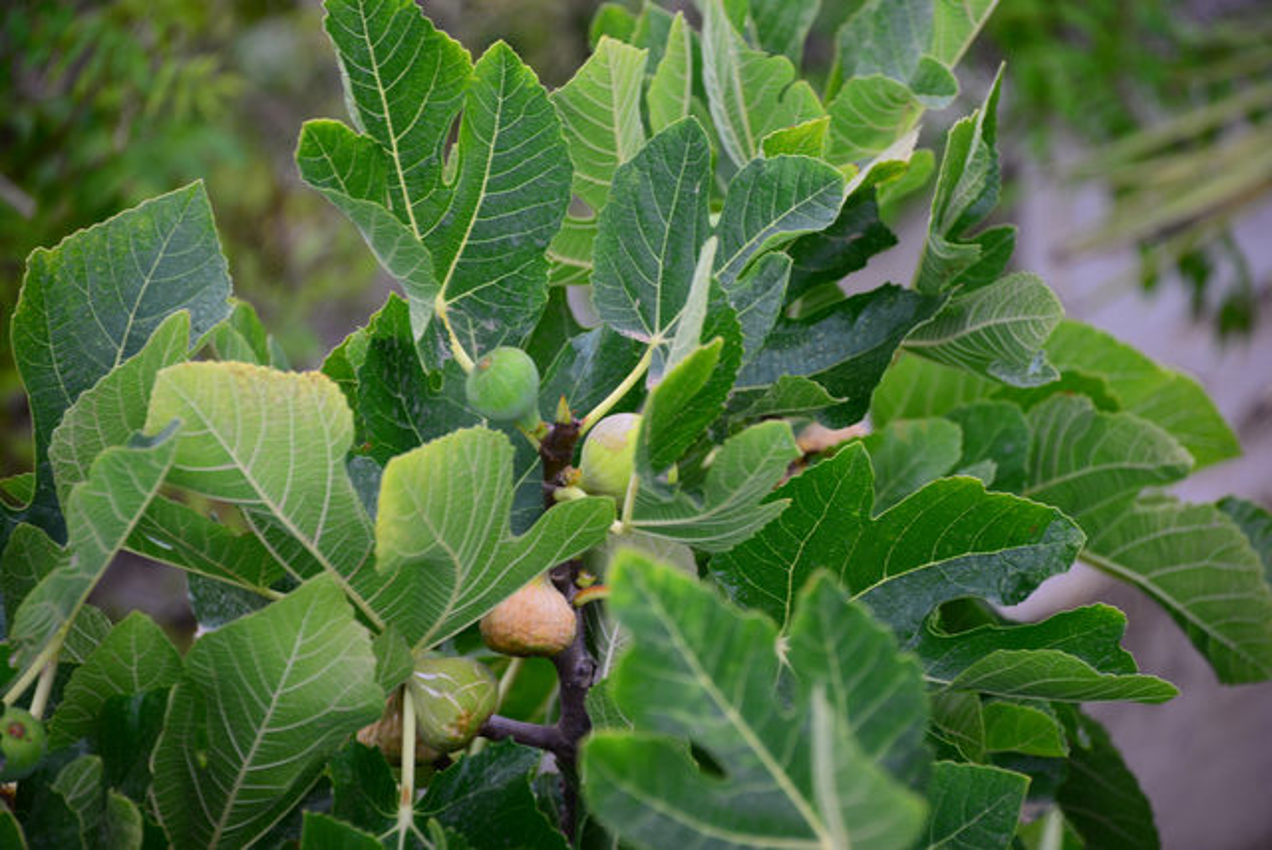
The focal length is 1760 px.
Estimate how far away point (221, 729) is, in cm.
69.8
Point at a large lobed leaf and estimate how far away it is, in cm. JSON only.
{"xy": [899, 545], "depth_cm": 74.6}
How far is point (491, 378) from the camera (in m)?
0.70
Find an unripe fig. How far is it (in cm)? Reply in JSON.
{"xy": [531, 622], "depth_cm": 71.9}
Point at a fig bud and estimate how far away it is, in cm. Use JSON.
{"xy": [452, 700], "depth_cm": 72.0}
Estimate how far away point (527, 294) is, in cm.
75.3
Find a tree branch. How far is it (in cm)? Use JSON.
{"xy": [523, 733], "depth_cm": 76.9}
